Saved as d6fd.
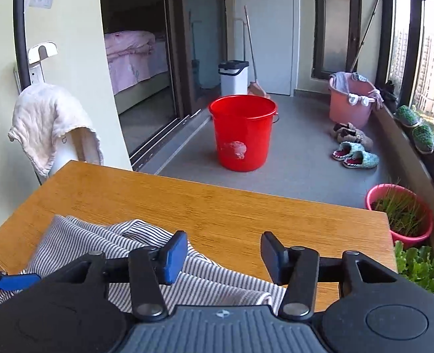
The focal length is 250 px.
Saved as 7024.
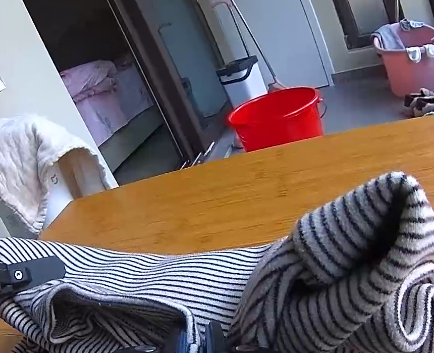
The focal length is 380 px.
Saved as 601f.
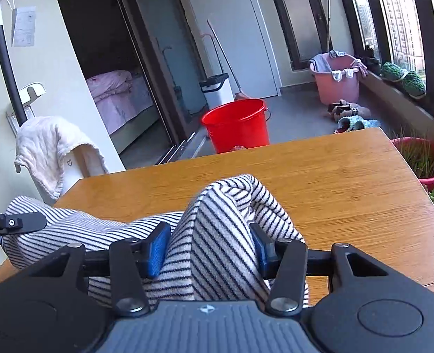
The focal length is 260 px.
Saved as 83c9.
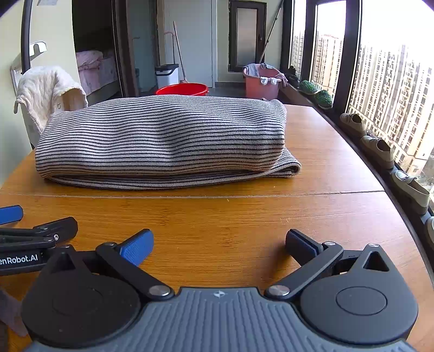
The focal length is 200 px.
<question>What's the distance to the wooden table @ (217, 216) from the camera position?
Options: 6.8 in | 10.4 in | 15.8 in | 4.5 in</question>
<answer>6.8 in</answer>
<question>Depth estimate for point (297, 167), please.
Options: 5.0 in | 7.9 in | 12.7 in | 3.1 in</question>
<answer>7.9 in</answer>
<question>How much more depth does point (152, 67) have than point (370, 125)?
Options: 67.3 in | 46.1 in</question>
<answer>46.1 in</answer>
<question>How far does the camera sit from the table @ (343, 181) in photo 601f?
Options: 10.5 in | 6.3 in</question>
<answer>10.5 in</answer>
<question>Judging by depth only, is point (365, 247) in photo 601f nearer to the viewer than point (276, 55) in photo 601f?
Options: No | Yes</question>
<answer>Yes</answer>
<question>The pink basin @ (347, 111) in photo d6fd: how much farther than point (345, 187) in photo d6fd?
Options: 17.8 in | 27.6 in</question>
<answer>17.8 in</answer>
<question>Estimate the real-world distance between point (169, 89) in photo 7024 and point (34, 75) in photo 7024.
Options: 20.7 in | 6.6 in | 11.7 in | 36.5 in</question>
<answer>36.5 in</answer>
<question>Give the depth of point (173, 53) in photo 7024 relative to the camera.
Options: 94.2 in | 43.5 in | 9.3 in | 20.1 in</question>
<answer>94.2 in</answer>
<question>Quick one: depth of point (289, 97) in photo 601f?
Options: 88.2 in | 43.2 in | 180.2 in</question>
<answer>88.2 in</answer>
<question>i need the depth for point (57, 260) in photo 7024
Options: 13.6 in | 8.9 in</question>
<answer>8.9 in</answer>
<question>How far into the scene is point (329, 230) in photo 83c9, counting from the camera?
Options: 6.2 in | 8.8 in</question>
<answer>6.2 in</answer>
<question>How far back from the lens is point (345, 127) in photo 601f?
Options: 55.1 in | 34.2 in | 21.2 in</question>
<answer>55.1 in</answer>
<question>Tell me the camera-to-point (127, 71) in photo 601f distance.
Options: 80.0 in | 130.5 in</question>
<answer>80.0 in</answer>
